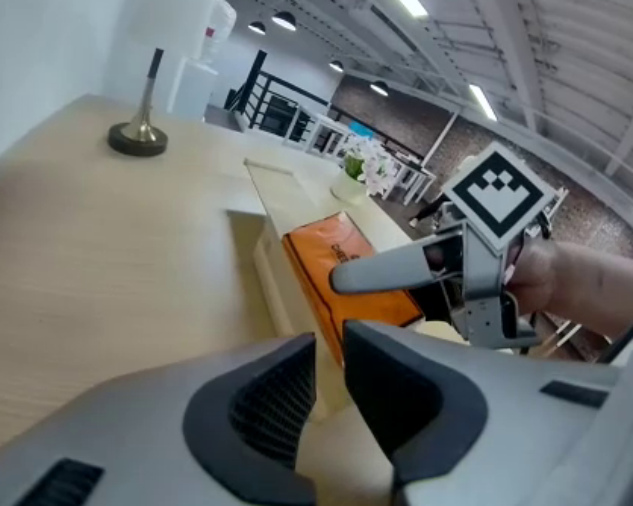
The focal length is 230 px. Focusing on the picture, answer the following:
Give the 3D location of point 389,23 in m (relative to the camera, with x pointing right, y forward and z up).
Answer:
(1.212, 2.531, 3.768)

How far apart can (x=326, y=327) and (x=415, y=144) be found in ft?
17.985

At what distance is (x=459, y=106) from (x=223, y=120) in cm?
484.1

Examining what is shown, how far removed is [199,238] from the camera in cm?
31.9

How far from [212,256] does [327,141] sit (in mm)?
3414

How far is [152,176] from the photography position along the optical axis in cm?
35.5

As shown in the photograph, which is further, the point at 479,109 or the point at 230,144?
the point at 479,109

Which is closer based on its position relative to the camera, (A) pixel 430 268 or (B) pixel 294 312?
(A) pixel 430 268

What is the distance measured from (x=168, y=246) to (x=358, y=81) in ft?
20.591

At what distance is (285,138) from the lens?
130.49 inches

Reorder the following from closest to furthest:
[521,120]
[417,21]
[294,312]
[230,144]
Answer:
1. [294,312]
2. [230,144]
3. [417,21]
4. [521,120]

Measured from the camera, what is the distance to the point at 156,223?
0.295 m

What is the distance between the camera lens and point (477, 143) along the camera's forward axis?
145.17 inches

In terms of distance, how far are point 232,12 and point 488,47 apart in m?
3.299

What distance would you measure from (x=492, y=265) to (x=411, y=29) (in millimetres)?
4283

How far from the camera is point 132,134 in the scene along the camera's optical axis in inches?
14.08

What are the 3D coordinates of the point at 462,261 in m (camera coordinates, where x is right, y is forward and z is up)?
(0.108, 0.153, -0.009)

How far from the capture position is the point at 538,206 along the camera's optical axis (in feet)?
0.400

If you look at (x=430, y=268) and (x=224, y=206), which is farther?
(x=224, y=206)

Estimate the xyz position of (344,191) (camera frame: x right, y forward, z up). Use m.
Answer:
(0.085, 0.672, 0.186)

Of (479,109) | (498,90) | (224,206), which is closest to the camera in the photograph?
(224,206)

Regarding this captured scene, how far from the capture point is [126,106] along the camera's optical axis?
47.4cm

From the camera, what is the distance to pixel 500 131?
3.334m
